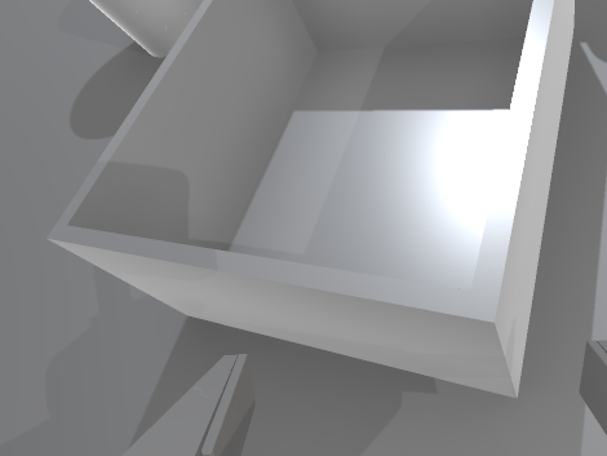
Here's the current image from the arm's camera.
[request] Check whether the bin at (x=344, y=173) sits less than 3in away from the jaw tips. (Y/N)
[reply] N.
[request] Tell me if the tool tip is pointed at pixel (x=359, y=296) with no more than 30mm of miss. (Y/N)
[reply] Y.
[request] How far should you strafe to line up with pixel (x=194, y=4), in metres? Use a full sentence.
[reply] The left-right offset of pixel (x=194, y=4) with respect to the end effector is 0.128m left.
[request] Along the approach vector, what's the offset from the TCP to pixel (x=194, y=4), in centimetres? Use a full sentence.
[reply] Projected onto the approach axis, the distance from the fingertips to pixel (x=194, y=4) comes to 27.8cm.
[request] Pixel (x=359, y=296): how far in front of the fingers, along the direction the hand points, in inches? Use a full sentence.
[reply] The forward distance from the fingertips along the gripper's axis to pixel (x=359, y=296) is 0.3in.
